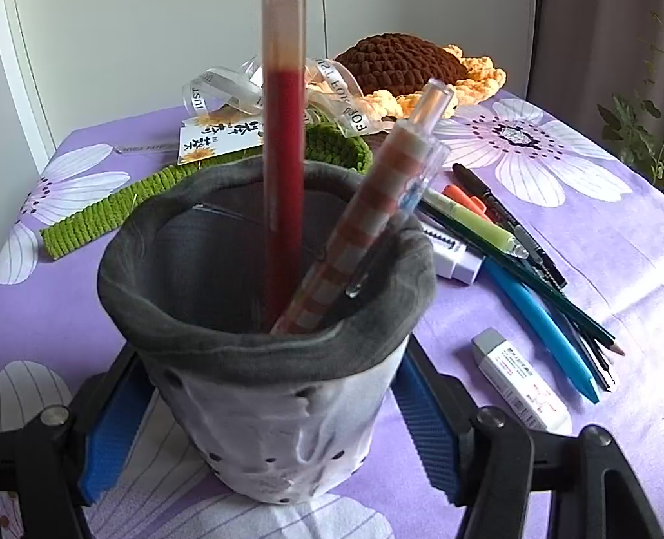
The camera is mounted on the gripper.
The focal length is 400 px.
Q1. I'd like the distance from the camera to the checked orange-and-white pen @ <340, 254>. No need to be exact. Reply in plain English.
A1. Estimated at 86 mm.

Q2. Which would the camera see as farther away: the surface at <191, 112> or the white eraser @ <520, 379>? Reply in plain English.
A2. I think the surface at <191, 112>.

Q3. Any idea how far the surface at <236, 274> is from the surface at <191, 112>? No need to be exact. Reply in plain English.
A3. It comes to 279 mm.

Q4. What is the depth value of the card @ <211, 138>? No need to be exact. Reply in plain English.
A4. Roughly 280 mm from the viewpoint.

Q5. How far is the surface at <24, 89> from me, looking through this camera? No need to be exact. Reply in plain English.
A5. That's 452 mm.

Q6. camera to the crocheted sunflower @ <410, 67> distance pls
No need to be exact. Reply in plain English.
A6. I'd say 294 mm.

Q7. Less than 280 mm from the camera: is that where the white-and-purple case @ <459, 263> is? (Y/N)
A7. Y

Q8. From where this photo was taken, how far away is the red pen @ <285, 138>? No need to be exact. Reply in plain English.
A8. Approximately 84 mm.

